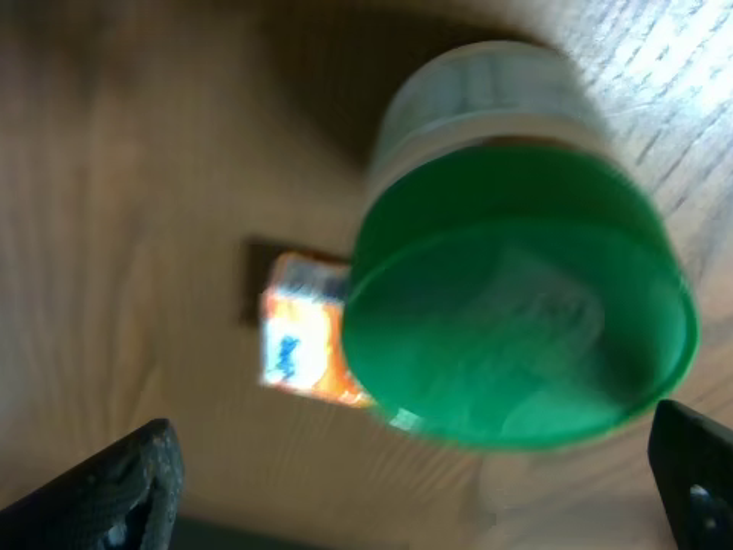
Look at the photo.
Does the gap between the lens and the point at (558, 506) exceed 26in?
No
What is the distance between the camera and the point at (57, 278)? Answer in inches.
About 8.9in
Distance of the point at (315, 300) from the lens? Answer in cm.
About 18.2cm
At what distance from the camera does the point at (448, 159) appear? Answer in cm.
About 9.3cm
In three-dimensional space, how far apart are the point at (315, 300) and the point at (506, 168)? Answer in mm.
About 109mm
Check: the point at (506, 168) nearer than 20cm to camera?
Yes
